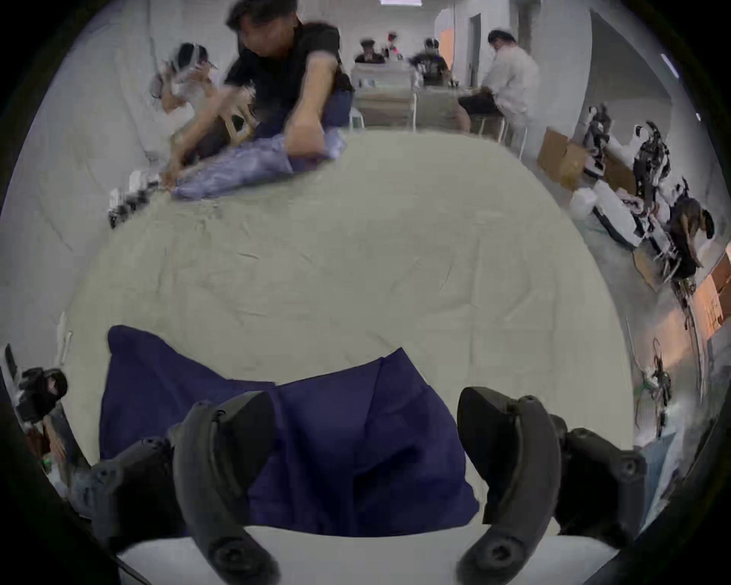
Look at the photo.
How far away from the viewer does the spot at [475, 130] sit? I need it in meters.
Approximately 1.31 meters.

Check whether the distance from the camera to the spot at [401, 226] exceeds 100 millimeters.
yep

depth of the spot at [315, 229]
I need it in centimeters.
About 32 centimeters.

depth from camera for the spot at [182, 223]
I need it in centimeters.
Close to 40 centimeters.

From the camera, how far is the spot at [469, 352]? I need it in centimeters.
It's about 21 centimeters away.

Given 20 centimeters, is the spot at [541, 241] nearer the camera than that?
nope

